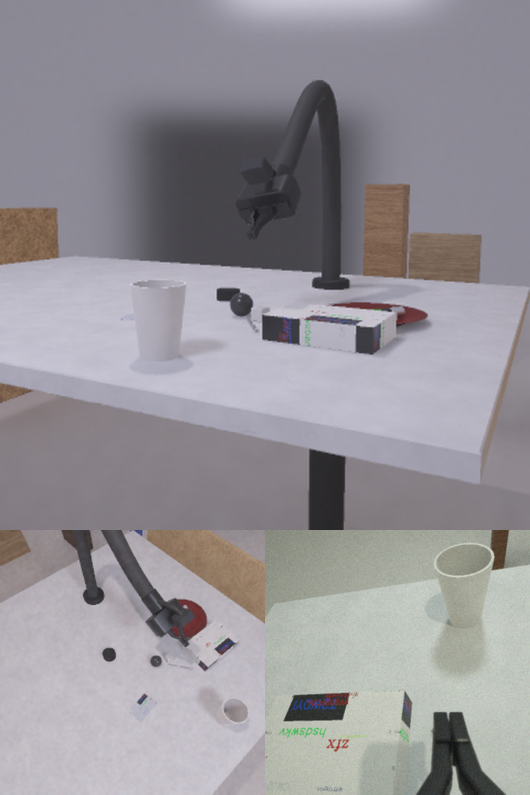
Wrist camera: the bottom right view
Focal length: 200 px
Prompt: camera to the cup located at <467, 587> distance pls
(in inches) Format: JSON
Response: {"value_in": 9.5}

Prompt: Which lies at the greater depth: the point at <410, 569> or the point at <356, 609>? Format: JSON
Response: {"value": "point at <410, 569>"}

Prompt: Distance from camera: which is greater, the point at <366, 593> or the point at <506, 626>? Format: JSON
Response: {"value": "point at <366, 593>"}

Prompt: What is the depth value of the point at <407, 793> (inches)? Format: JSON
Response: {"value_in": 8.4}

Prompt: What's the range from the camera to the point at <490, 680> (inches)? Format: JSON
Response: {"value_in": 9.9}

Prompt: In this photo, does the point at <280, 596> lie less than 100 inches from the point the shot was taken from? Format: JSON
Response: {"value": true}

